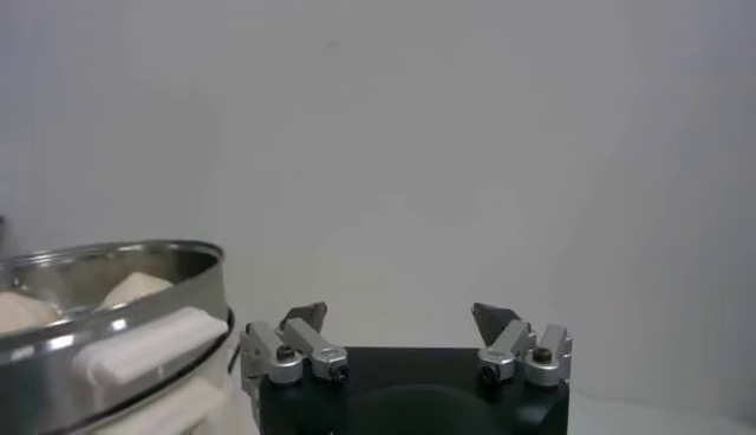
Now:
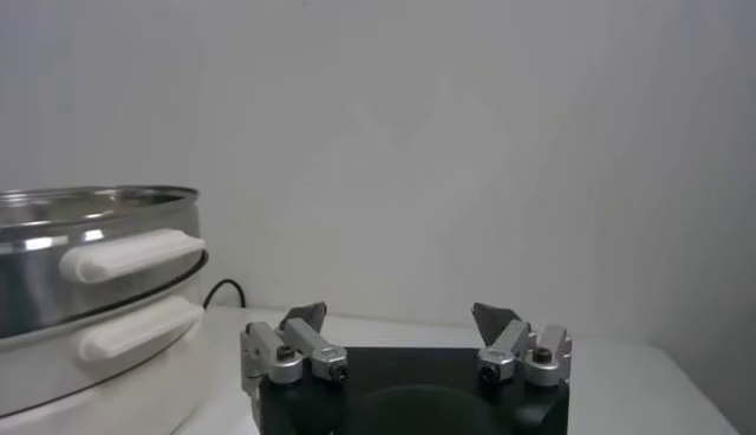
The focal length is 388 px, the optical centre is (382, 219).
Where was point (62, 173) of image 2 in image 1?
[99, 215]
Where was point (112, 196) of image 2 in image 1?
[138, 252]
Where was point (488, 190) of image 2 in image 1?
[535, 237]
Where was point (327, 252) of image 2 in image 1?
[360, 300]
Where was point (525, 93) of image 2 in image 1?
[575, 132]
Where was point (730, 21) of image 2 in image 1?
out of view
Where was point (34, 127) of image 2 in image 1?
[74, 171]
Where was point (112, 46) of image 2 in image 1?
[145, 92]
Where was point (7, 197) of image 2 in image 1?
[40, 257]
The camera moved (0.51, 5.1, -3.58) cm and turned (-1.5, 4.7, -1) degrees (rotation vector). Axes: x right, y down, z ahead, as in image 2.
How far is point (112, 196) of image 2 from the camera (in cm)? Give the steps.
Same point in image 1: (138, 252)
Lens distortion: small
Without the rotation = (138, 252) rotated by (1.5, -4.7, 1) degrees = (91, 239)
Parallax in y = 239 - 196 = 43 px
Pixels from centre = 239 - 219 = 20 px
Depth = (focal length * move down - pixels from centre * move ahead) / parallax = (388 * 5.1 - 20 * (-3.58)) / 43 = (1978.8 - (-71.6)) / 43 = 2050.4 / 43 = 47.7 cm
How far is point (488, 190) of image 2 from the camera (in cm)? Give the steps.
Same point in image 1: (535, 237)
Lens distortion: small
Without the rotation = (535, 237) rotated by (1.5, -4.7, 1) degrees = (499, 229)
Parallax in y = 229 - 190 = 39 px
Pixels from centre = 229 - 219 = 10 px
Depth = (focal length * move down - pixels from centre * move ahead) / parallax = (388 * 5.1 - 10 * (-3.58)) / 39 = (1978.8 - (-35.8)) / 39 = 2014.6 / 39 = 51.7 cm
